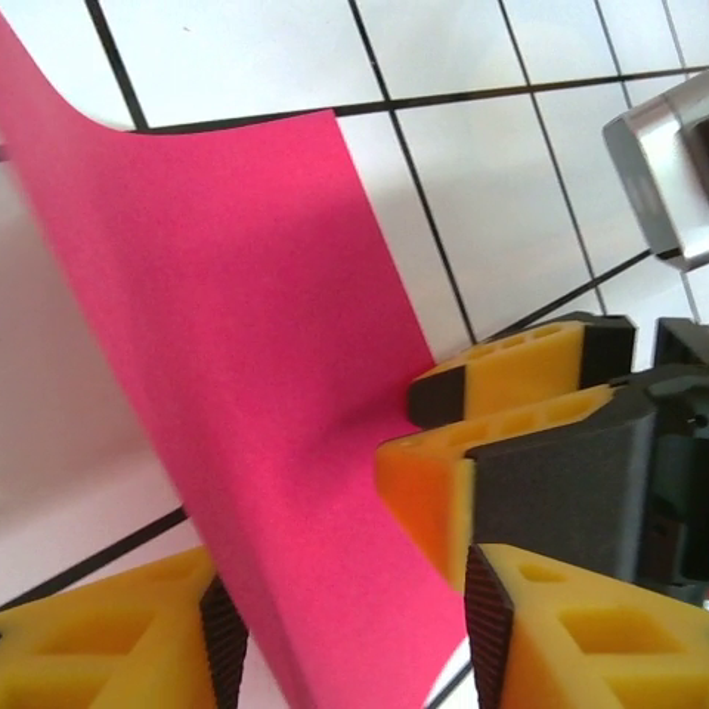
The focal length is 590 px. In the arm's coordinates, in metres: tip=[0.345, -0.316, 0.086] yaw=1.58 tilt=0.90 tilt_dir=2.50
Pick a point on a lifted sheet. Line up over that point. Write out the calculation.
Lifted sheet: pixel (250, 368)
Where the gripper would land: (179, 536)
Error right in the picture ~ 0.017 m
Error up in the picture ~ 0.047 m
Picture right, in the arm's axes = (cos(yaw), sin(yaw)) = (cos(1.58), sin(1.58)) = (-0.009, 1.000)
Picture up, in the arm's axes = (-sin(yaw), cos(yaw)) = (-1.000, -0.009)
Move = error right * picture right + error up * picture up = 0.017 * (-0.009, 1.000) + 0.047 * (-1.000, -0.009) = (-0.047, 0.017) m
Goal = tip + move = (0.345, -0.316) + (-0.047, 0.017) = (0.298, -0.299) m
Length of the move = sqrt((-0.047)**2 + 0.017**2) = 0.050 m
Lined up before the move (within 0.02 m)? 0.050 >= 0.02, so no
